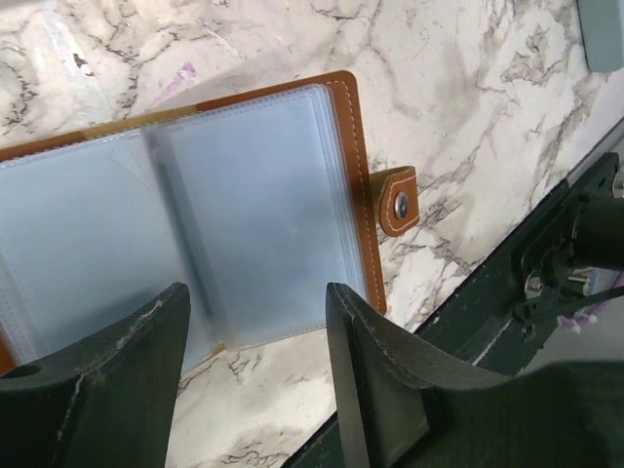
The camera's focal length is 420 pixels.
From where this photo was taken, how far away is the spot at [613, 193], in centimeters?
roughly 43.8 centimeters
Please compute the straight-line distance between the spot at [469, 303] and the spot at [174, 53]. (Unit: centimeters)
roughly 25.9 centimeters
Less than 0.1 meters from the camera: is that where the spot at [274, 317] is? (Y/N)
N
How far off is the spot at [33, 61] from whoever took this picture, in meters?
roughly 0.128 meters
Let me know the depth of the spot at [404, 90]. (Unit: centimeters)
roughly 24.0 centimeters
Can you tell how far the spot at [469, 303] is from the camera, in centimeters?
roughly 31.5 centimeters
